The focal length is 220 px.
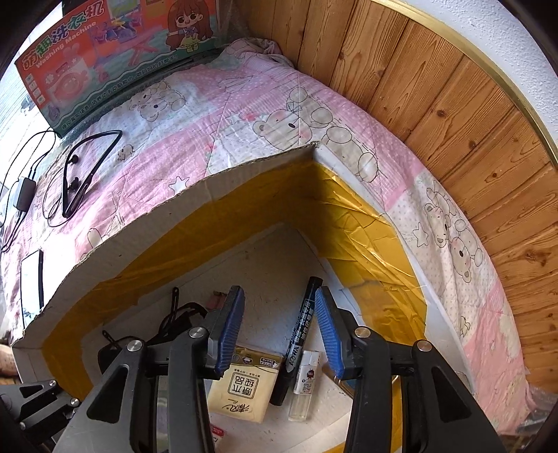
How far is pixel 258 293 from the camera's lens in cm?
20.1

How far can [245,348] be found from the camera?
0.161 m

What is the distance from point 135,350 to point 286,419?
0.184m

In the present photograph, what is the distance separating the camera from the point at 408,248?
0.339ft

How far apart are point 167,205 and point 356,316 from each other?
7.65 inches

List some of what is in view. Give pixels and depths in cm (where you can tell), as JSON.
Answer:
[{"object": "clip", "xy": [218, 300]}, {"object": "black marker", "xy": [302, 331], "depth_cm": 18.1}, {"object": "phone", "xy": [31, 279]}, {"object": "wooden wall", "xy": [453, 122]}]

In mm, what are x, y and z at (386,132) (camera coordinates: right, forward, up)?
(174, 287, 169)

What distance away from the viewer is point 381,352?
0.062 metres

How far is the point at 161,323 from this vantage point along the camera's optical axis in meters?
0.176

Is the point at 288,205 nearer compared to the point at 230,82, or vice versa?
the point at 288,205

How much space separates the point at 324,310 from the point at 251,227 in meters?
0.108

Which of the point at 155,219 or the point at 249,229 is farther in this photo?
the point at 249,229

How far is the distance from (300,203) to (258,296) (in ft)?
0.315

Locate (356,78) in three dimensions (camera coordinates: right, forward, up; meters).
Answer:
(0.134, 0.279, 0.274)

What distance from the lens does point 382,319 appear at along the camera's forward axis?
159 mm

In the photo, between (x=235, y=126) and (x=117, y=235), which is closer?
(x=117, y=235)

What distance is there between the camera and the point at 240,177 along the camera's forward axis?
0.117m

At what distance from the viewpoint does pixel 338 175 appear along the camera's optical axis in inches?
4.68
